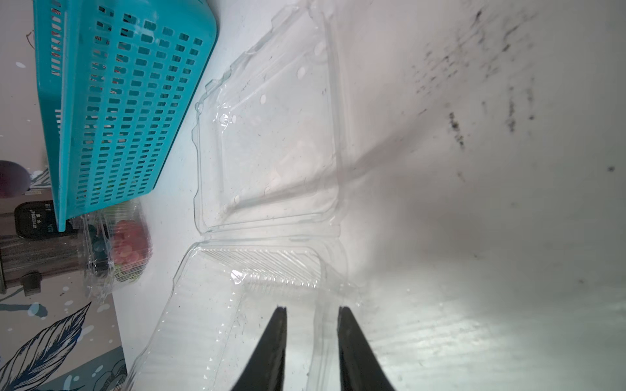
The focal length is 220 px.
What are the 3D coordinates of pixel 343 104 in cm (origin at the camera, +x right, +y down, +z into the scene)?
(2.1, -5.4, 14.2)

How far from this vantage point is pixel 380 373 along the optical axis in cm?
6.2

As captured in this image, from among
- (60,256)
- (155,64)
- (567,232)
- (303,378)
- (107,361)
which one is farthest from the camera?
(107,361)

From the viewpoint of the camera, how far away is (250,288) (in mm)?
215

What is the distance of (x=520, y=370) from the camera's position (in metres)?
0.098

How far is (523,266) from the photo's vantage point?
0.095 m

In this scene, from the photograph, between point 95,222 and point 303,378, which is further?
point 95,222

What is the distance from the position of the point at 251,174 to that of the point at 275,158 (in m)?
0.034

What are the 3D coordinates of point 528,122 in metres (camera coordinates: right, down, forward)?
(0.091, -0.028, 0.092)

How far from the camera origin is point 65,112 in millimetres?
174

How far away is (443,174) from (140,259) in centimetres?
45.9

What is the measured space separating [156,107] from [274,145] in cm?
15.2

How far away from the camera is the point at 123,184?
300mm

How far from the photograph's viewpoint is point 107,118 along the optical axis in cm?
21.0

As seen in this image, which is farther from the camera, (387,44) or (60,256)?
(60,256)

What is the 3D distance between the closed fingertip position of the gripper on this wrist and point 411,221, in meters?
0.071

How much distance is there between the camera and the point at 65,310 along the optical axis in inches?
23.32

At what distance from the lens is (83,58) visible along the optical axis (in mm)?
159

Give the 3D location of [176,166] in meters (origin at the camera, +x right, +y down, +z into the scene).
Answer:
(-0.185, -0.035, 0.301)

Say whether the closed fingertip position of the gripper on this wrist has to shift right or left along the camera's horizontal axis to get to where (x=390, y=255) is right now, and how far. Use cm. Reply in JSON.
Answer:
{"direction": "right", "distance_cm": 4.7}

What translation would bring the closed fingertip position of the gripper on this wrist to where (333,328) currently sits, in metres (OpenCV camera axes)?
(0.015, 0.039, 0.062)

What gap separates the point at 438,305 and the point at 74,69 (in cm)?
27.6

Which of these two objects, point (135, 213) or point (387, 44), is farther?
point (135, 213)

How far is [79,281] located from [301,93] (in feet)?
2.853

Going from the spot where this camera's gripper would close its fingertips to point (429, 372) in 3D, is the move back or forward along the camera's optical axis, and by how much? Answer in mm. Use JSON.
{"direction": "forward", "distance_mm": 26}

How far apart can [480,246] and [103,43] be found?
0.273 m

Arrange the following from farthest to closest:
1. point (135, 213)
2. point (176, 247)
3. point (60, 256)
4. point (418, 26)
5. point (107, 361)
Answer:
point (107, 361) → point (60, 256) → point (135, 213) → point (176, 247) → point (418, 26)
